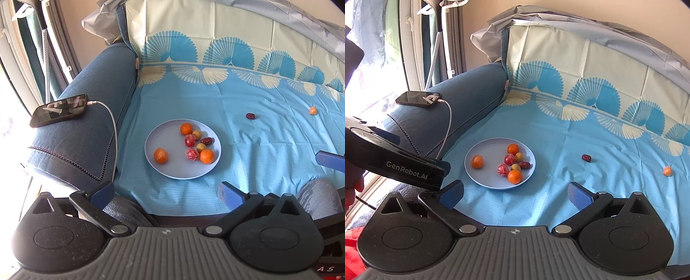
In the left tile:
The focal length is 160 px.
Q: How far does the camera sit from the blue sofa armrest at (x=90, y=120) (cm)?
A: ~33.9cm
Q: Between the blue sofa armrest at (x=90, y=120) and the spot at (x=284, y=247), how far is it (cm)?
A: ~38.5cm
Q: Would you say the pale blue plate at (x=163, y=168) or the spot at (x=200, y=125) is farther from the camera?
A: The spot at (x=200, y=125)
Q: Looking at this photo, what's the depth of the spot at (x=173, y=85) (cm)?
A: ~65.0cm
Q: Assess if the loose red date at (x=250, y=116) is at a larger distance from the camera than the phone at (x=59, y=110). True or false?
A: True
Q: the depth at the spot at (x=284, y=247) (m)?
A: ~0.040m
